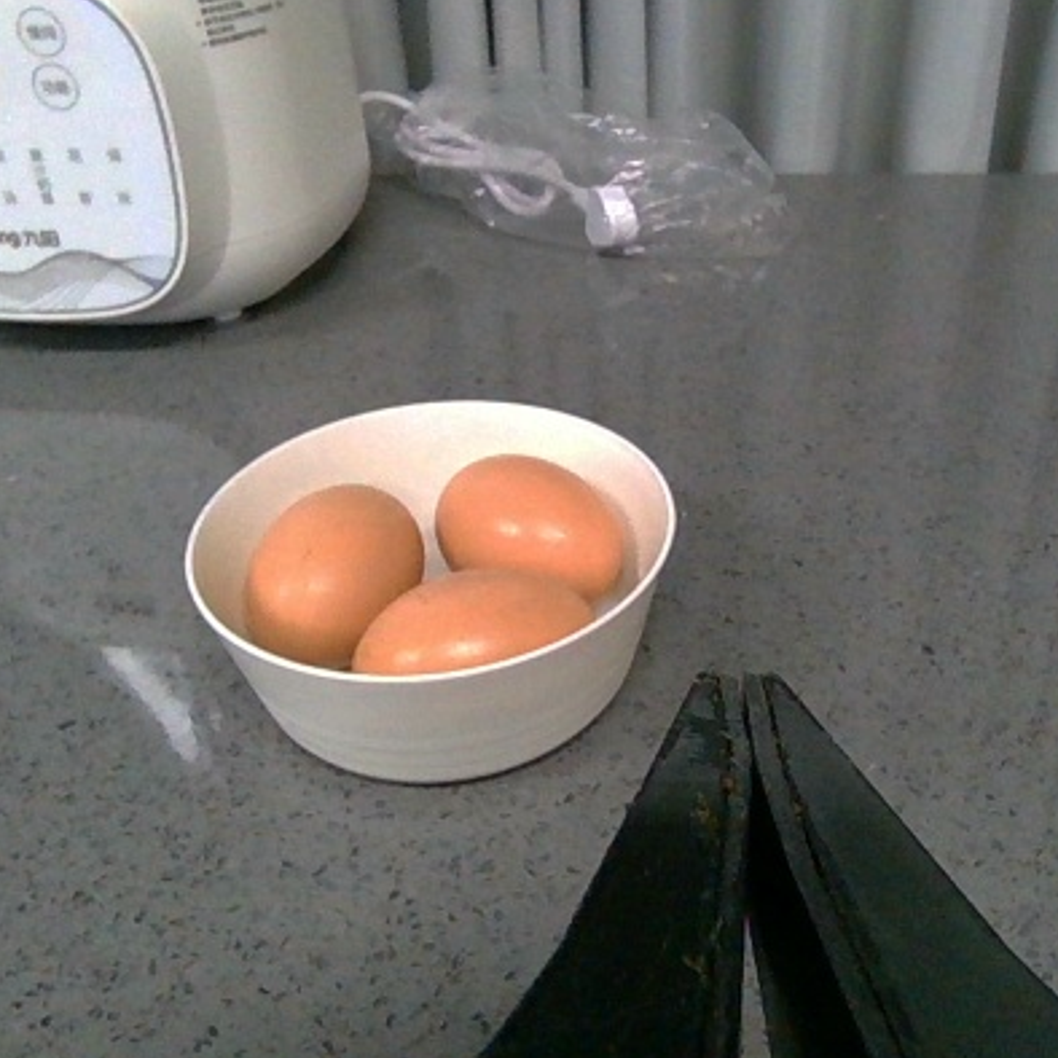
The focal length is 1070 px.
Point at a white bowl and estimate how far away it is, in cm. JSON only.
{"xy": [495, 718], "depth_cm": 22.5}
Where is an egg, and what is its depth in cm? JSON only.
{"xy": [490, 613], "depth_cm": 23.2}
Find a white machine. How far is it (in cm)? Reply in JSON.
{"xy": [60, 36], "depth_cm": 36.9}
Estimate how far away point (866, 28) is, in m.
0.654
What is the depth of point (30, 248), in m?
0.410
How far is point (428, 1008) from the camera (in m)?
0.200
